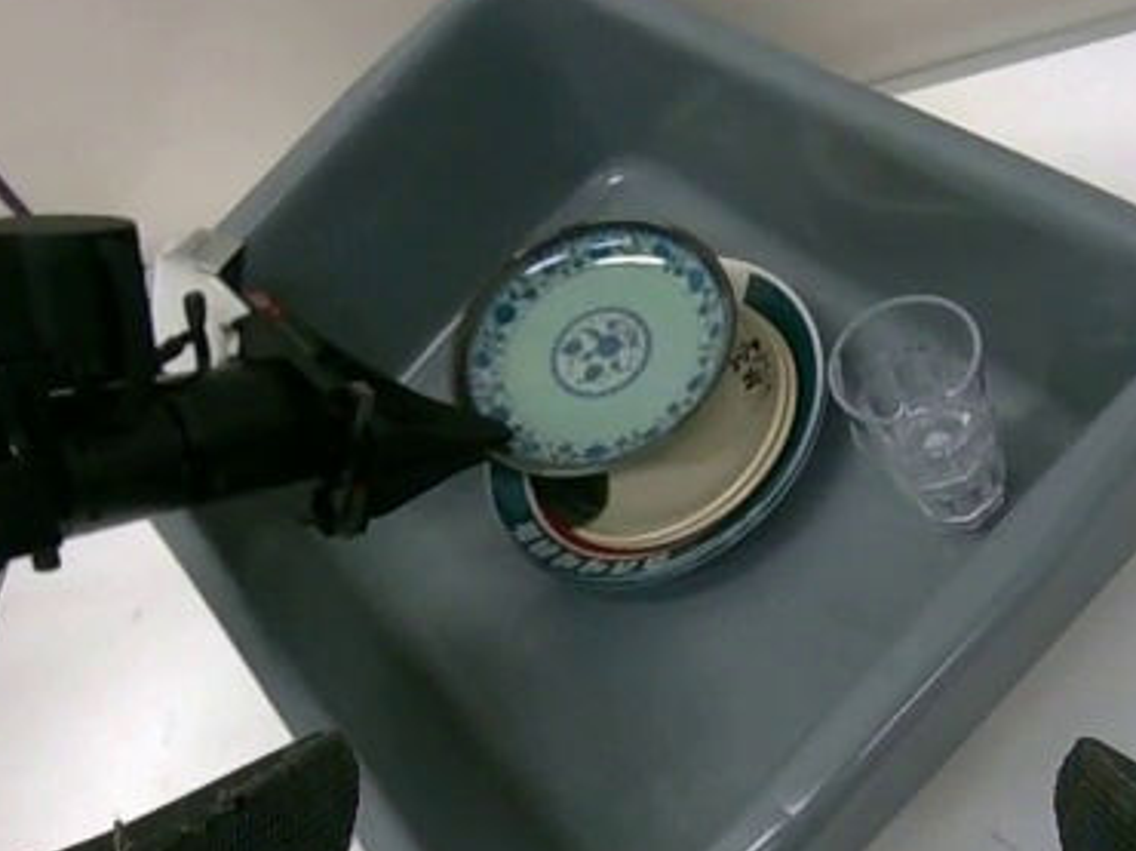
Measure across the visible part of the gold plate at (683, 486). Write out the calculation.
Real span ≈ 13.3 cm
Endpoints: (631, 547), (787, 346)
Span in the image = sqrt((787 - 631)^2 + (547 - 346)^2) = 254 px
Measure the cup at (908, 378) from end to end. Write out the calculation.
Real span ≈ 10.3 cm
Endpoints: (894, 299), (935, 519)
Span in the image = sqrt((935 - 894)^2 + (519 - 299)^2) = 224 px
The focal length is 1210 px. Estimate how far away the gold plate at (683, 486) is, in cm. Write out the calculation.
Depth = focal length * real span / span in the image = 1210 * 13.3 / 254 = 63.4 cm
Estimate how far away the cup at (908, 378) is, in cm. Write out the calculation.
Depth = focal length * real span / span in the image = 1210 * 10.3 / 224 = 55.6 cm
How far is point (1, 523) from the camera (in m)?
0.421
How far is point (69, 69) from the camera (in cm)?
79.2
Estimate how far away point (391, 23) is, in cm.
74.5
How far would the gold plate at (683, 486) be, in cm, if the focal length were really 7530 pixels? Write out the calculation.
Depth = focal length * real span / span in the image = 7530 * 13.3 / 254 = 394.3 cm
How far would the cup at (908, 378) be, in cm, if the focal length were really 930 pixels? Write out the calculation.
Depth = focal length * real span / span in the image = 930 * 10.3 / 224 = 42.8 cm
